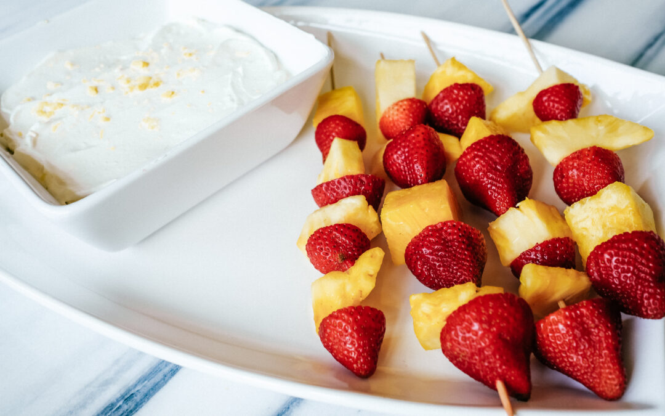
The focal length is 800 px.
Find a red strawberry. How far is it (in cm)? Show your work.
Location: (492, 342)
Opposite edges: (467, 302), (529, 397)
Apparent span = √((529 − 467)² + (397 − 302)²) = 113 px
Physical span ≈ 3.9 cm
Distance = focal length × physical span ÷ apparent span = 800 × 3.9 ÷ 113 = 27.6 cm
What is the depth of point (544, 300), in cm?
30.2
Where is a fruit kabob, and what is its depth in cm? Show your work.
Location: (448, 239)
Opposite edges: (424, 36), (509, 412)
Apparent span = √((509 − 424)² + (412 − 36)²) = 385 px
Physical span ≈ 15.4 cm
Distance = focal length × physical span ÷ apparent span = 800 × 15.4 ÷ 385 = 32.0 cm
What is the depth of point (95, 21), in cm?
42.2
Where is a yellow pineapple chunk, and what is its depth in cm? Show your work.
Location: (587, 135)
Opposite edges: (532, 140), (653, 130)
Apparent span = √((653 − 532)² + (140 − 130)²) = 121 px
Physical span ≈ 5.2 cm
Distance = focal length × physical span ÷ apparent span = 800 × 5.2 ÷ 121 = 34.4 cm
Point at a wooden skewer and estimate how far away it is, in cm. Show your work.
Location: (330, 46)
Opposite edges: (329, 31), (333, 89)
Apparent span = √((333 − 329)² + (89 − 31)²) = 58 px
Physical span ≈ 3.2 cm
Distance = focal length × physical span ÷ apparent span = 800 × 3.2 ÷ 58 = 44.1 cm
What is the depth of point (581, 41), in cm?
44.9
